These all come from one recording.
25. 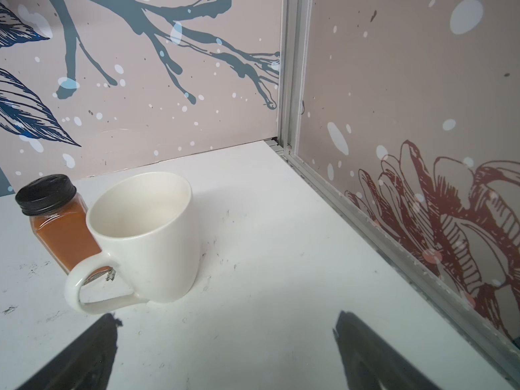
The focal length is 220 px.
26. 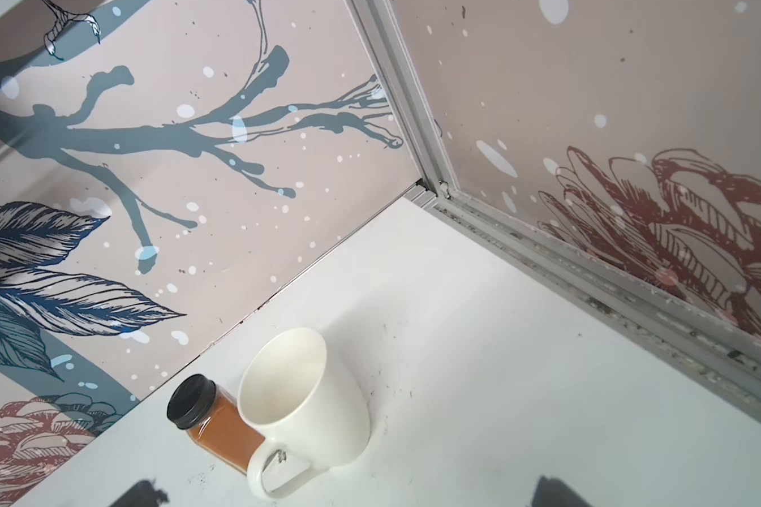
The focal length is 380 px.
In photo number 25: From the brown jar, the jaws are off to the right as seen in the photo.
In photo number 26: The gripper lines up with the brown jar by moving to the left.
